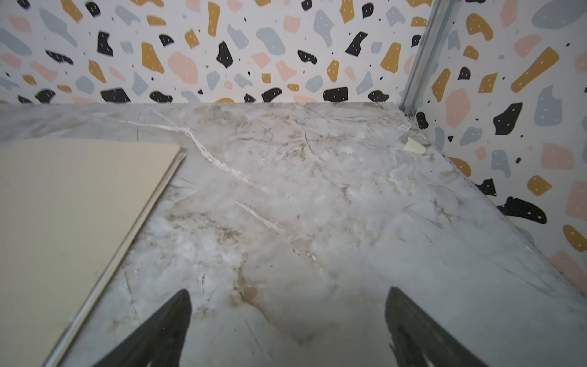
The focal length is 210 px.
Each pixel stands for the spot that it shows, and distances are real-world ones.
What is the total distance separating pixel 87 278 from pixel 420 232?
1.024 ft

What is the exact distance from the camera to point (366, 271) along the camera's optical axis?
0.184 m

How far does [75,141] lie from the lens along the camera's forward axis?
331 millimetres

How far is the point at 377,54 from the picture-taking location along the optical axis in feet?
1.411

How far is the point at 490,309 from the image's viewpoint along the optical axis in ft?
0.536

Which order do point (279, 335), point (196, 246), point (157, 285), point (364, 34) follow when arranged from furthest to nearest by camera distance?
point (364, 34)
point (196, 246)
point (157, 285)
point (279, 335)

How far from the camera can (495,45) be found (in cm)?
30.2

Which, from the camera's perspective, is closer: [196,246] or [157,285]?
[157,285]

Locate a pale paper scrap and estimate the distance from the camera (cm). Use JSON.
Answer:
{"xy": [413, 147], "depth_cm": 33.0}

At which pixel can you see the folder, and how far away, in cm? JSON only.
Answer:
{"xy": [72, 222], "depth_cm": 21.6}

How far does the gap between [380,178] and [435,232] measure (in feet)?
0.283

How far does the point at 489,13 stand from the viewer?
0.309 m

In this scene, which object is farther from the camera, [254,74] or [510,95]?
[254,74]

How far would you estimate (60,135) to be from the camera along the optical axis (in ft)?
1.126

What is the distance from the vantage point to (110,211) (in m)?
0.228

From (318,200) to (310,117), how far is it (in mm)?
210

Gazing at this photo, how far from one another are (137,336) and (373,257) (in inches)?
7.12

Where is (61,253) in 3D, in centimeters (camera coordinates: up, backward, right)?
(-6.2, -19.1, -21.2)

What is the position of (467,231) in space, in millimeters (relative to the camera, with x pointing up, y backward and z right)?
(-49, -217, 188)
